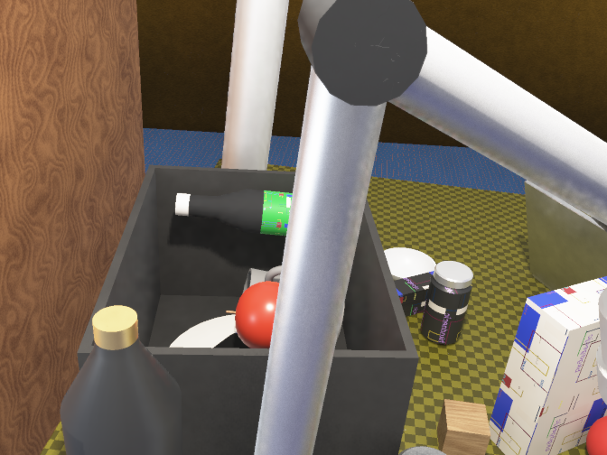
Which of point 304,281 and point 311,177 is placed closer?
point 311,177

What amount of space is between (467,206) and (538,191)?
378 mm

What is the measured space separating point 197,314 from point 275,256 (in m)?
0.146

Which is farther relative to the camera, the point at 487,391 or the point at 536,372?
the point at 487,391

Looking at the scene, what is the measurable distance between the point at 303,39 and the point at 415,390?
0.640 m

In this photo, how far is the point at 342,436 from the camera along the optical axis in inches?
24.02

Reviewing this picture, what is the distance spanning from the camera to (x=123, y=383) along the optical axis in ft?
1.448

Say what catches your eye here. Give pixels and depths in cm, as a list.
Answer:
- box [552, 374]: 66.6 cm
- bowl [407, 263]: 111.0 cm
- block [463, 428]: 72.4 cm
- jar [446, 302]: 89.1 cm

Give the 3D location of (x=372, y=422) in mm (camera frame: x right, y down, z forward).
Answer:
(67, 188, 603)

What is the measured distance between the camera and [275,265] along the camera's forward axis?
972 millimetres

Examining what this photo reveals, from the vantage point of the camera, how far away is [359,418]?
59.9 centimetres

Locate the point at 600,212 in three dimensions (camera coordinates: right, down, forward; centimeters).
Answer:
(17.2, -0.9, 35.9)

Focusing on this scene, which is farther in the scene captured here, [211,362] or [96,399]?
[211,362]

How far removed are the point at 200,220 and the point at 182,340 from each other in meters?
0.176

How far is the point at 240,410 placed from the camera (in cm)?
58.5

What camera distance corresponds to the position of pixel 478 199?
139.2 centimetres

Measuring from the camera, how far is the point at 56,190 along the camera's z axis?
3.543ft

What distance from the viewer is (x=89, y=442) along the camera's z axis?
442mm
